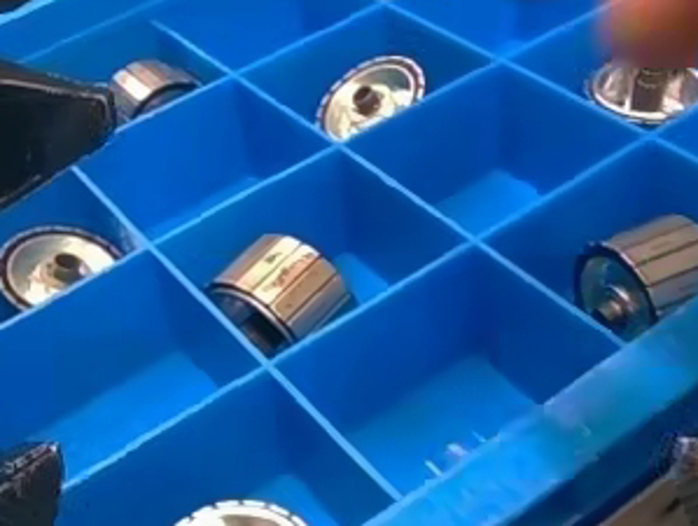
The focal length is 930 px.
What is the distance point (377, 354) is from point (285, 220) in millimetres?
52

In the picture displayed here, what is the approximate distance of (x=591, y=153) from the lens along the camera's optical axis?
0.255 meters

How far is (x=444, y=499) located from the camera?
0.142 meters

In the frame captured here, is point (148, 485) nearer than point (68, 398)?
Yes

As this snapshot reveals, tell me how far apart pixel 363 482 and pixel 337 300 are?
0.059 metres

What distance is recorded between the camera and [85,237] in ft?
0.793

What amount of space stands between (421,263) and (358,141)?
0.037 m

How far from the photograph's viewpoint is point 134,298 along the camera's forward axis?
0.224 metres

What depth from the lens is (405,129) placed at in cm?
25.6

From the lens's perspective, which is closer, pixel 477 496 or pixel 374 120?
pixel 477 496

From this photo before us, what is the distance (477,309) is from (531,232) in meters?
0.022

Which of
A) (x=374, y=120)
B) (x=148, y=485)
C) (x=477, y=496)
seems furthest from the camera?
(x=374, y=120)

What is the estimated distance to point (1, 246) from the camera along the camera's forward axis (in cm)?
24.6

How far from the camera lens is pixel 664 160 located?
0.237 metres

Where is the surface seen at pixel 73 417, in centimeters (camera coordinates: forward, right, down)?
(22.5, -6.9, 3.9)

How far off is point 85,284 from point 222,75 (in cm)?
8.5

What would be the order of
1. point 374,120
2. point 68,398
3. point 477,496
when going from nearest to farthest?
1. point 477,496
2. point 68,398
3. point 374,120

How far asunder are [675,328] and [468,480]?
0.048m

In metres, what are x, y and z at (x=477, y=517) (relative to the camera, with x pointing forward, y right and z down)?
(0.140, 0.019, 0.039)

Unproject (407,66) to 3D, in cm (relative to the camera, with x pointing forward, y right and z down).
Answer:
(28.4, 1.7, -5.7)

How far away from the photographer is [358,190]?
0.808 feet

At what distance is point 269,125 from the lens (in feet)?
0.881

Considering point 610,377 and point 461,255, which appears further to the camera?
point 461,255
